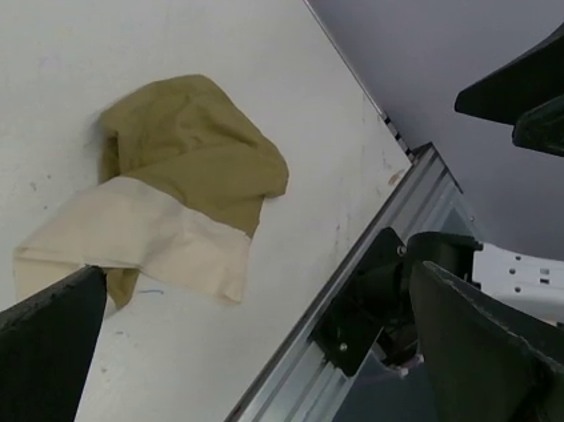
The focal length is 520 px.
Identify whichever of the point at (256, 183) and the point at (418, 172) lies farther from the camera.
point at (418, 172)

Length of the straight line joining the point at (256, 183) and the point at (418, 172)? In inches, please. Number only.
12.7

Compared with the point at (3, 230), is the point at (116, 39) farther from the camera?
Yep.

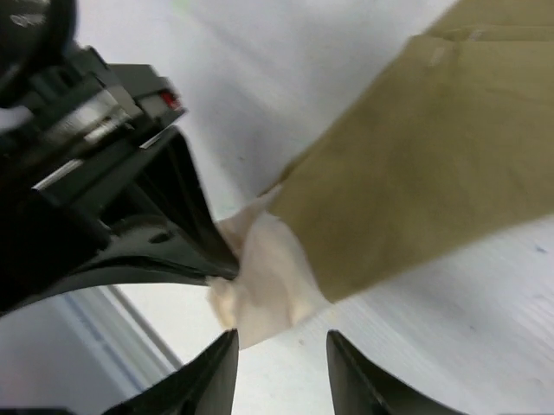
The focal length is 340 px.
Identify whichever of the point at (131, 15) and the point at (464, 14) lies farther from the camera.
point at (131, 15)

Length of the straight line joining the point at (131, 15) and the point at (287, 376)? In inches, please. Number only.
11.0

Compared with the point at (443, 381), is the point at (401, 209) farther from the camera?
Nope.

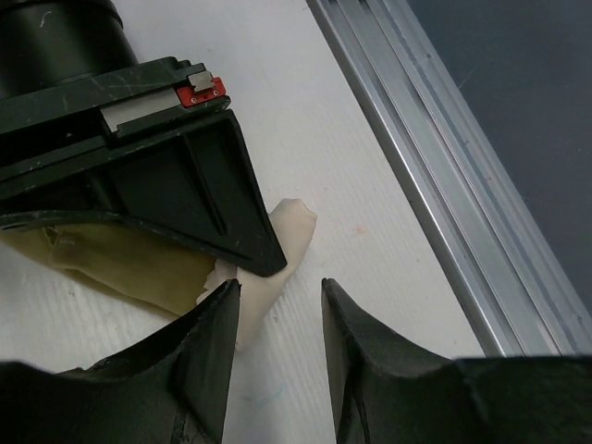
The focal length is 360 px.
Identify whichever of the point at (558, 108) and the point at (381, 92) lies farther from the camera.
point at (558, 108)

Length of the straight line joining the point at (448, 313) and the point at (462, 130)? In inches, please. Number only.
6.0

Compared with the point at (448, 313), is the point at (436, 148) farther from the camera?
Yep.

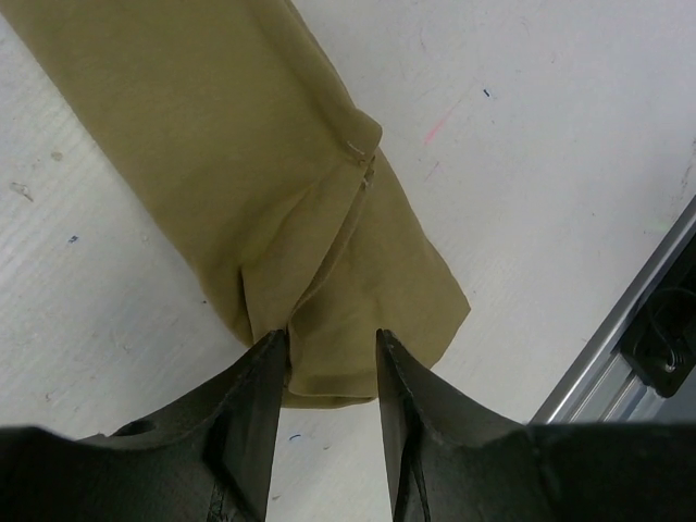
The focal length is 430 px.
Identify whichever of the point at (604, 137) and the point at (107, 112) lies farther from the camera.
point at (604, 137)

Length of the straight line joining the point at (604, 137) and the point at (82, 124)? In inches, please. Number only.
9.7

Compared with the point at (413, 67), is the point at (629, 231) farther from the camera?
Yep.

